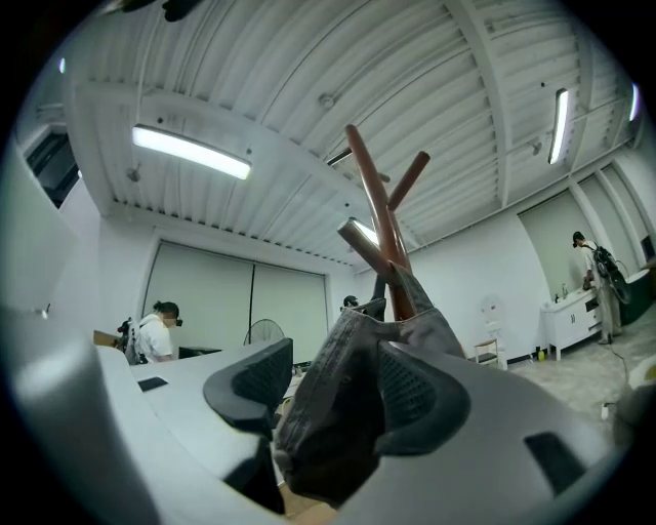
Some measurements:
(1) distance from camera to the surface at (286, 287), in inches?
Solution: About 164.5 in.
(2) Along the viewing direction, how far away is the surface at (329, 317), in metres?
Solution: 4.779 m.
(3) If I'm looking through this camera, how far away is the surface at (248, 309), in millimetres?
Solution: It's roughly 3396 mm from the lens.
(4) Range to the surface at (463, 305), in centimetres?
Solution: 291.6 cm, roughly.
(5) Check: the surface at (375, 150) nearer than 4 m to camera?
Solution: Yes
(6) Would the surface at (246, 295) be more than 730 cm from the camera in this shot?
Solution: No
